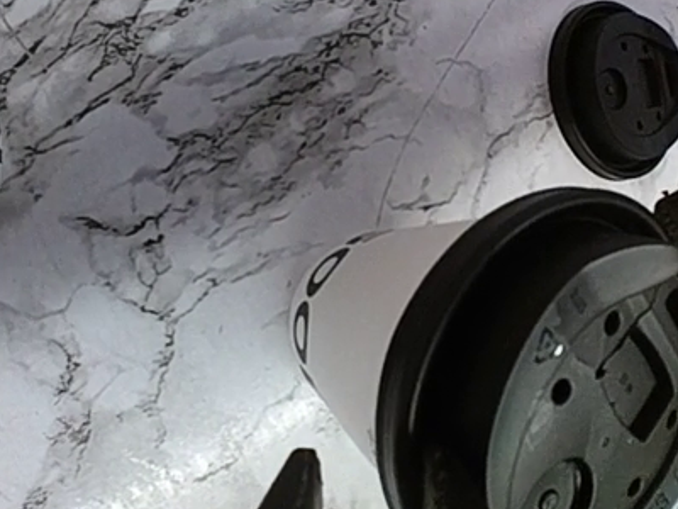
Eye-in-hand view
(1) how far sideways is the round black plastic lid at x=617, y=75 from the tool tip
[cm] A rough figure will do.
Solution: 12 cm right
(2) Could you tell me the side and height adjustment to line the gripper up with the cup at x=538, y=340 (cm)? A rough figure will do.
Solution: 3 cm right; 3 cm up
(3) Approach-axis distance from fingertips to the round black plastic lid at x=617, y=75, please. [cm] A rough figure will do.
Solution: approximately 18 cm
